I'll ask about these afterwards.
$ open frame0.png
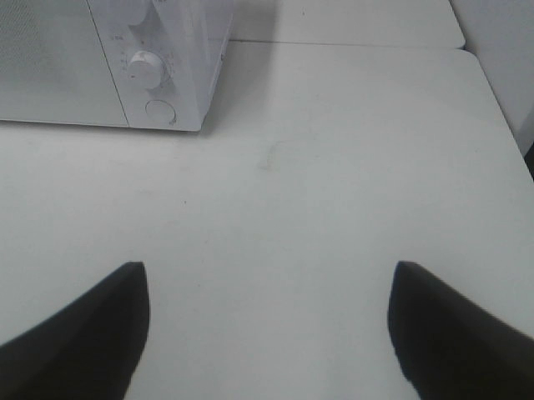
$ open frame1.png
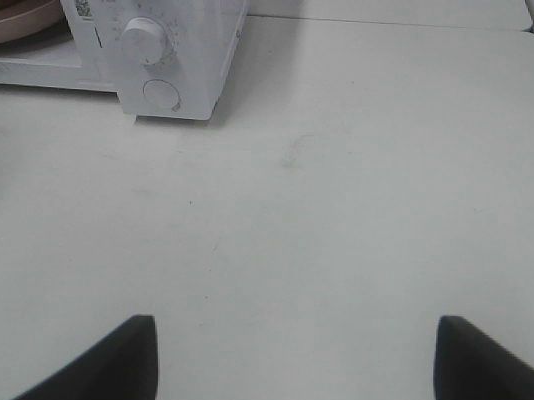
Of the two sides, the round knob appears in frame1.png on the left.
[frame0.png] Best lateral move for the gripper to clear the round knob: right.
